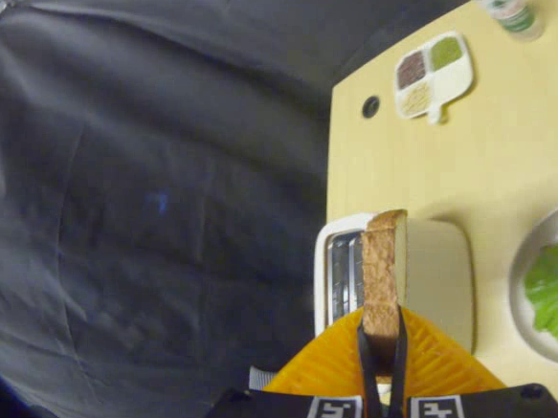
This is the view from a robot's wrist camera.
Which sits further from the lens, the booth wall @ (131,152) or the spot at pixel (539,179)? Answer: booth wall @ (131,152)
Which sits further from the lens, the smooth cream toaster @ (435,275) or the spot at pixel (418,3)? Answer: spot at pixel (418,3)
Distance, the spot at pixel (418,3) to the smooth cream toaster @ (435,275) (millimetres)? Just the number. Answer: 670
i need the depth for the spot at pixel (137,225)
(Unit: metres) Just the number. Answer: 0.729
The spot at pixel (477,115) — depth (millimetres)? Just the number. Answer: 368
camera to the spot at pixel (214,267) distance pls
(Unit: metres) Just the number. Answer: 0.790
